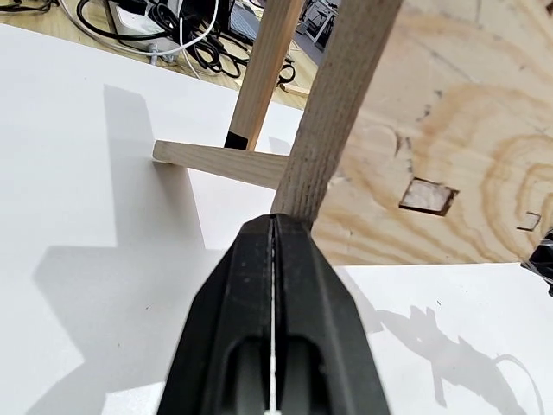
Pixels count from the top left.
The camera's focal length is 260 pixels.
A string stretched from point (143, 290) to point (399, 60) would measure 7.9 inches.
Looking through the camera, point (520, 146) is about 4.2 inches away.
The distance from the camera to point (14, 278) is 6.1 inches.
The depth of point (12, 318) exceeds that of point (399, 60) by 2.7 inches.
With point (353, 173) set to zero depth, point (143, 290) sits at 4.1 inches.
The estimated depth of point (118, 99) from the camera is 12.0 inches.
Measured point to point, point (520, 146) and point (12, 318) are 10.4 inches apart.
